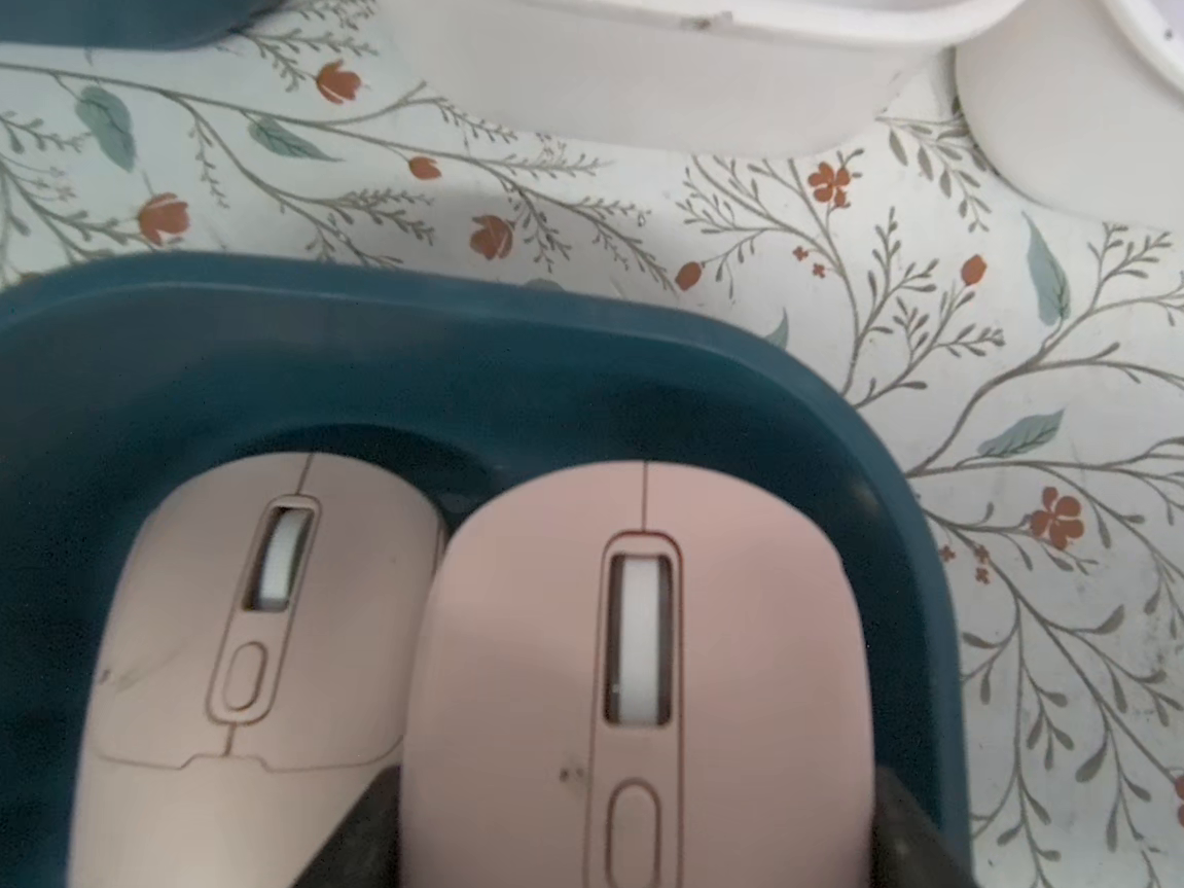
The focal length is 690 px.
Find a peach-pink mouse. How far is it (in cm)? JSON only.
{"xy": [637, 777], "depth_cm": 8.1}
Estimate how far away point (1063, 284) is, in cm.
20.7
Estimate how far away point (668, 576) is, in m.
0.09
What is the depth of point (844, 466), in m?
0.12
